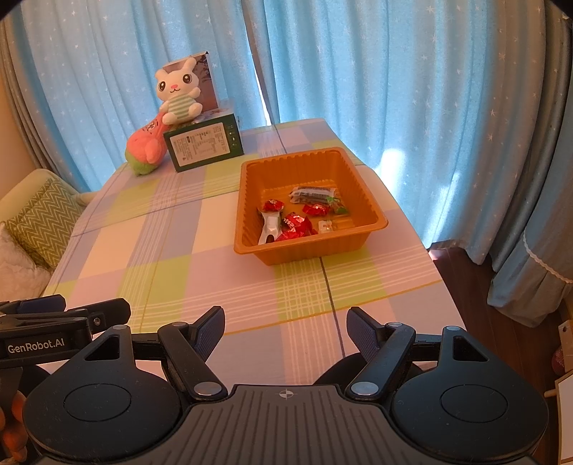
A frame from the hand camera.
The orange tray at (267,178) narrower than 14 cm? Yes or no?

no

What displacement of the green box at (207,139), in camera-frame left/right, up/down and forward/back, would make it coincide with the orange tray at (267,178)? Measure in centimetres.

right 17.0; down 14.5; back 11.0

In image coordinates, must the plush rabbit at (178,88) move up or down to reach the orange tray at (267,178)?

down

Relative to the orange tray at (267,178), which way is the plush rabbit in the photo: right or left?

left

